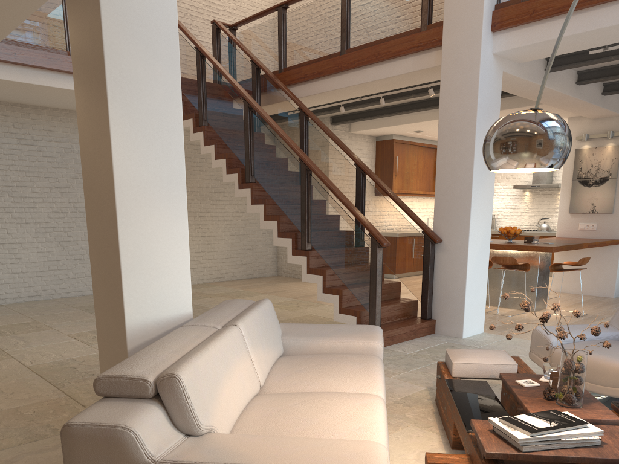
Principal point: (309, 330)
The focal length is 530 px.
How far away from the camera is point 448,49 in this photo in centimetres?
532

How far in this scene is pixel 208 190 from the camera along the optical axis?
989cm

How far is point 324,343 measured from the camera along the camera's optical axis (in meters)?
3.60

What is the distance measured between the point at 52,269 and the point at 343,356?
21.4 ft

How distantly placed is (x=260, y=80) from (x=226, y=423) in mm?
6433

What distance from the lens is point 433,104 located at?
8111mm

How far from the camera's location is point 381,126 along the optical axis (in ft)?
31.1

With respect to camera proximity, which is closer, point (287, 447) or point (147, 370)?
point (287, 447)

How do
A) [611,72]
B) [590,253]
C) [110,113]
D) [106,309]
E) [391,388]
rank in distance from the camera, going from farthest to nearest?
[590,253], [611,72], [391,388], [106,309], [110,113]

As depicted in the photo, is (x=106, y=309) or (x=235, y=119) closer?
(x=106, y=309)

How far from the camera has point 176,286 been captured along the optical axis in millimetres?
3237

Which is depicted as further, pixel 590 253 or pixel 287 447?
pixel 590 253

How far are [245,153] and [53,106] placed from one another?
3520mm

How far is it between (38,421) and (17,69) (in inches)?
196

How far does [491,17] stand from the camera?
200 inches

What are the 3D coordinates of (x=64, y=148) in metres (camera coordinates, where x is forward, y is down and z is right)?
(8.07, -2.79, -3.75)

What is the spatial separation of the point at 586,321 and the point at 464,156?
2.78 meters

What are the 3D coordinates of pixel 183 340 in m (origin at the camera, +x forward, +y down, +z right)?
(2.51, 0.05, -0.60)

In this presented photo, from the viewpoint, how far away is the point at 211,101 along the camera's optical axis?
22.2 feet

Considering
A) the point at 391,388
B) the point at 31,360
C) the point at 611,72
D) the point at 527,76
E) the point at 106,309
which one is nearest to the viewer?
the point at 106,309

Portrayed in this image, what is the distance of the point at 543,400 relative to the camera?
107 inches

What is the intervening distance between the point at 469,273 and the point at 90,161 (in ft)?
12.8

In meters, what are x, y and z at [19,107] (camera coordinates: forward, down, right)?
(7.58, -3.20, -4.17)
